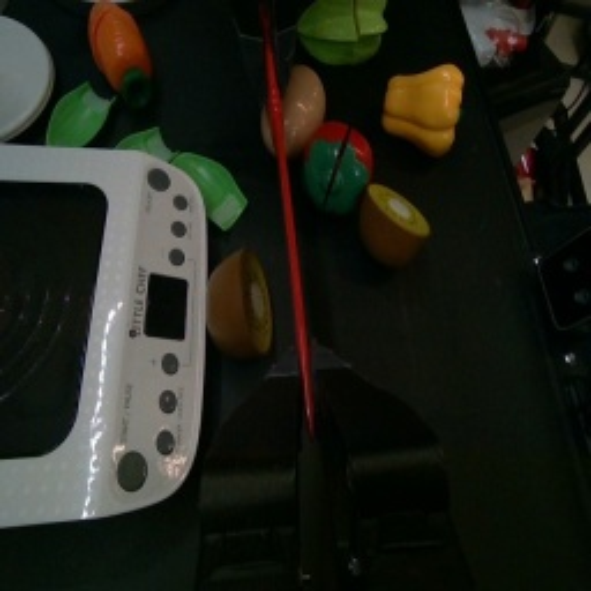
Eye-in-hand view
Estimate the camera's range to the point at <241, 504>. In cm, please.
6.9
